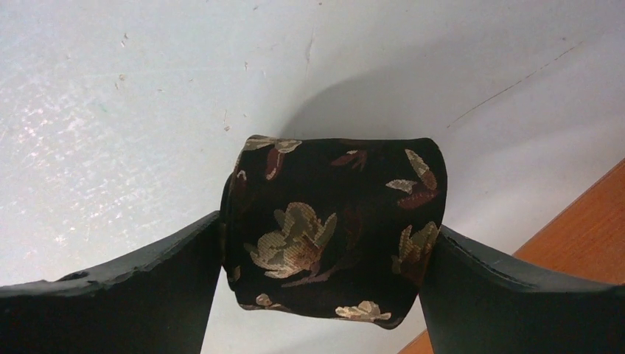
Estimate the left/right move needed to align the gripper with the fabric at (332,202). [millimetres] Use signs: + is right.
7
